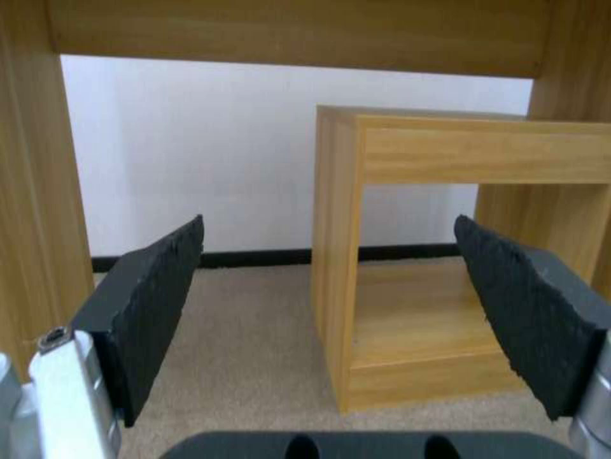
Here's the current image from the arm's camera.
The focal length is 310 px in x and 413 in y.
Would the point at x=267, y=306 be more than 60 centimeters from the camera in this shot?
Yes
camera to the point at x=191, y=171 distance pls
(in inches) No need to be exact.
42
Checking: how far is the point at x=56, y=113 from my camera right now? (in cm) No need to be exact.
72
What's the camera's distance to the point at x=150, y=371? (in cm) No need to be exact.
9
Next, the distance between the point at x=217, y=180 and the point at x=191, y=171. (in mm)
91
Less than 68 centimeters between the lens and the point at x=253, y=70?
No
